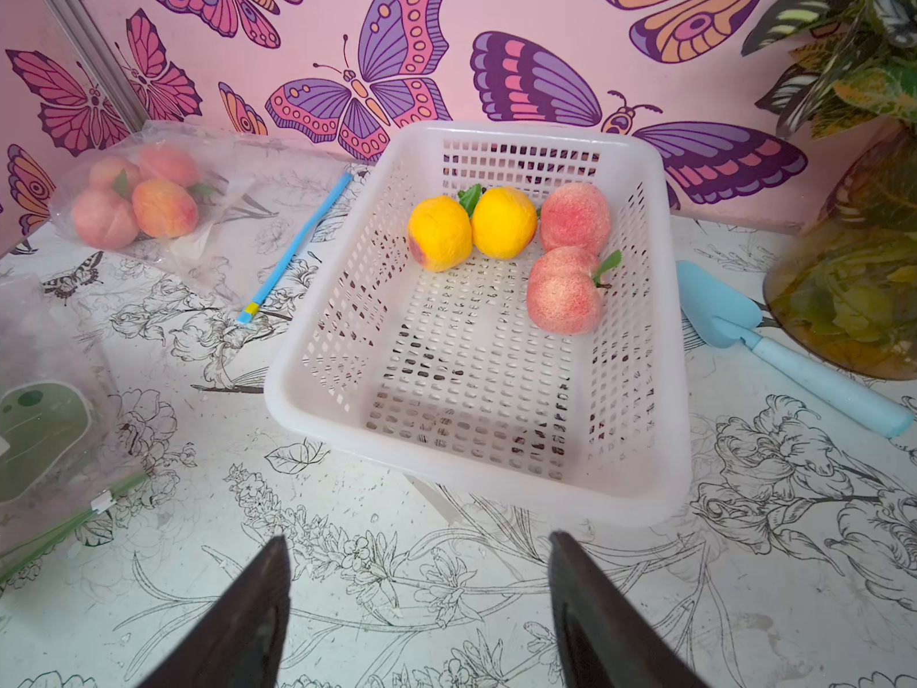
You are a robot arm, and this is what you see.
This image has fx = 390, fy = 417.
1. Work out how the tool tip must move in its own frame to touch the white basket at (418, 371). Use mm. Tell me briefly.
You'd move 3 mm left, 106 mm down and 260 mm forward.
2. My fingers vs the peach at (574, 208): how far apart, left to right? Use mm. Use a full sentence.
The left-right offset of the peach at (574, 208) with respect to the end effector is 148 mm right.
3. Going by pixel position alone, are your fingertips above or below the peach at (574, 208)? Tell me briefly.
The fingertips appear below the peach at (574, 208) in the image.
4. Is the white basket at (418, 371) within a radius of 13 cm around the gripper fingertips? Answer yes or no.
no
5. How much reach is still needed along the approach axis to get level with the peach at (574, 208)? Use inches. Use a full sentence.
The approach depth from the fingertips to the peach at (574, 208) is about 12.8 in.
